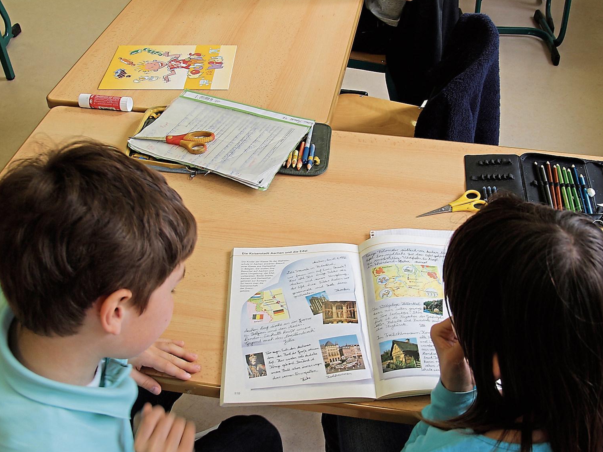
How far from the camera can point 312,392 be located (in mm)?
812

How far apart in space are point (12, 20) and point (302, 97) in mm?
2499

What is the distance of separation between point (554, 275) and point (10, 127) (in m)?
2.48

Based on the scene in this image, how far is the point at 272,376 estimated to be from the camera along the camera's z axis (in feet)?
2.72

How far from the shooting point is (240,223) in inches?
41.3

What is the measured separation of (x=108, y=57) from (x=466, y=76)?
2.78 ft

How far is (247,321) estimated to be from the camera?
897mm

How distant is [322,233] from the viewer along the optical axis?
1027 mm

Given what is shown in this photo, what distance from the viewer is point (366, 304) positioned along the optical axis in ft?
3.01

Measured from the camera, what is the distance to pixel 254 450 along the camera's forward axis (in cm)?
102

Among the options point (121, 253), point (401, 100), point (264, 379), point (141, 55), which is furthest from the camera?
point (401, 100)

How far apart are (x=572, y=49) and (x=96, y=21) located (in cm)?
245

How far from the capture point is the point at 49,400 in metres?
0.69

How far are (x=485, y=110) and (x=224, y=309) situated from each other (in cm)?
87

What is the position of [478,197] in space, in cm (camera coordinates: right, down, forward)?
(33, -5, 108)

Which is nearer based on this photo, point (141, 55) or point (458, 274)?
point (458, 274)

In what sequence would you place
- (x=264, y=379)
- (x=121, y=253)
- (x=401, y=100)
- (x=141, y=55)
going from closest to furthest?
1. (x=121, y=253)
2. (x=264, y=379)
3. (x=141, y=55)
4. (x=401, y=100)

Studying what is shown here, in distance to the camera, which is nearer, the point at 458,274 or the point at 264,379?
the point at 458,274

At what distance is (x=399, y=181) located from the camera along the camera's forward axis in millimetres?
1131

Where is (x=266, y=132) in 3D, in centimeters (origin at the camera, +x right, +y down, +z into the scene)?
(-7, -19, 120)

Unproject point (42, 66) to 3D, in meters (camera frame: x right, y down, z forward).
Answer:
(-1.23, -0.76, 2.84)

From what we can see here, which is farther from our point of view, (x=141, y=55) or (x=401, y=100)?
(x=401, y=100)

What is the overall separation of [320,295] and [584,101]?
2.23 metres
